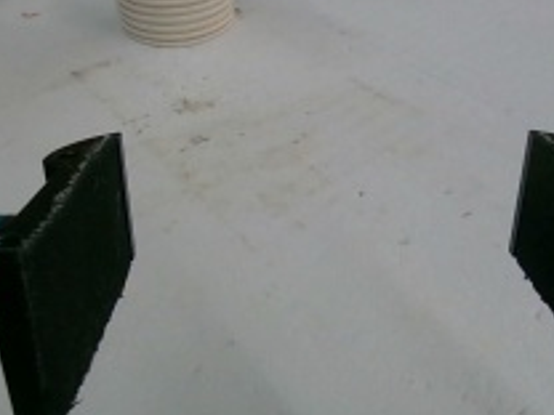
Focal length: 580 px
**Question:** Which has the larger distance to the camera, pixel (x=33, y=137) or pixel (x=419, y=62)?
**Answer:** pixel (x=419, y=62)

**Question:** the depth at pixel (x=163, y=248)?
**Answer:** 0.226 metres

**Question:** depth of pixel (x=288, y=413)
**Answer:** 0.177 metres

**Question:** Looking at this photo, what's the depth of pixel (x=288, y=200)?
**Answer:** 0.247 metres

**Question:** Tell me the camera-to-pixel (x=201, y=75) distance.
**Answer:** 0.322 metres

